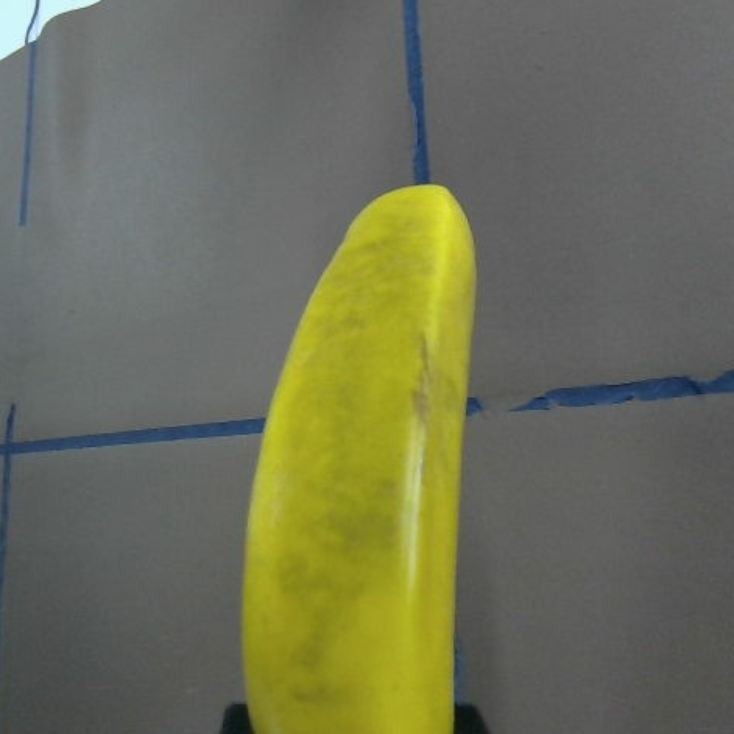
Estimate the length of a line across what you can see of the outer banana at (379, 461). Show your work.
Physical size ≈ 3.8 cm
Edge pixels: (260, 455), (459, 465)
Apparent size = √((459 - 260)² + (465 - 455)²) = 199 px
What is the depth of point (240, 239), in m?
0.512
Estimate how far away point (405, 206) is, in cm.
16.8
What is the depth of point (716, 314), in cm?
33.5
